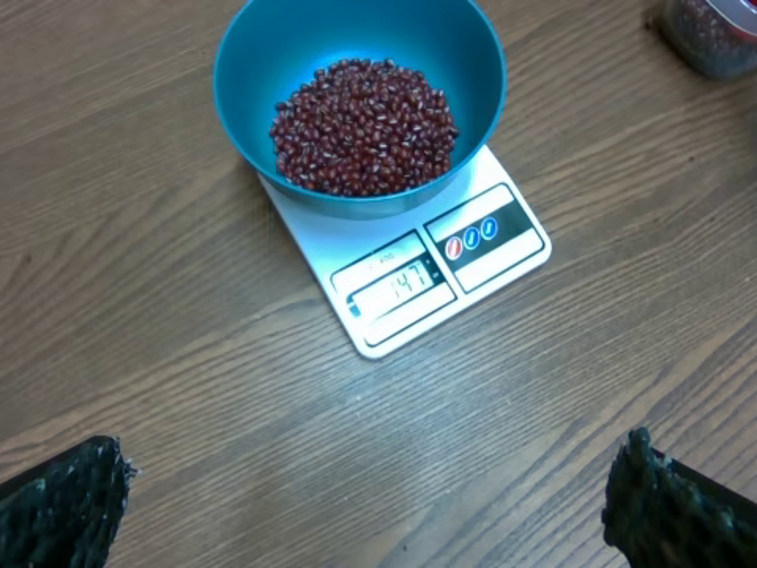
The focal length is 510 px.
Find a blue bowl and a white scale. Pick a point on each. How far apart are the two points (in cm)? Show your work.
Blue bowl: at (290, 37), depth ≈ 34.1 cm
White scale: at (407, 267), depth ≈ 34.6 cm
Offset in the image plane ≈ 17.3 cm
Depth offset = 34.6 − 34.1 = 0.5 cm
Distance = √(offset in the image plane² + depth offset²) = √(17.3² + 0.5²) = 17.3 cm
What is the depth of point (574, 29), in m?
0.43
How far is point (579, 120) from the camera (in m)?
0.40
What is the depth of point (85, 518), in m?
0.08
